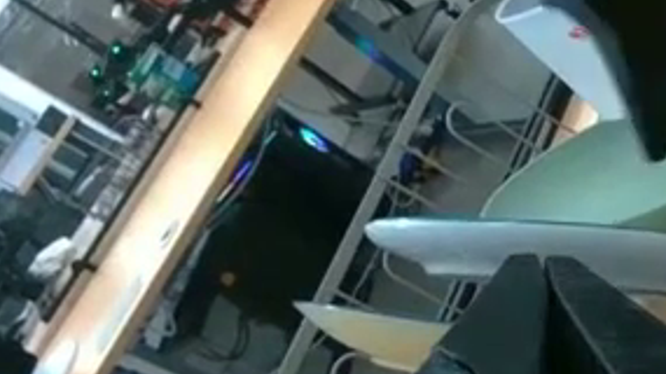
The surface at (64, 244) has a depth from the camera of 9.2 ft.
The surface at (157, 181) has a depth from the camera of 7.8 ft.
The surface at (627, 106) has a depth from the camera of 0.9 ft.
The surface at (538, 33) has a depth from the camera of 1.3 ft.
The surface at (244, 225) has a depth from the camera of 8.1 ft.
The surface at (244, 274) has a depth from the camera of 7.9 ft.
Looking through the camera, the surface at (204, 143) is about 7.2 ft away.
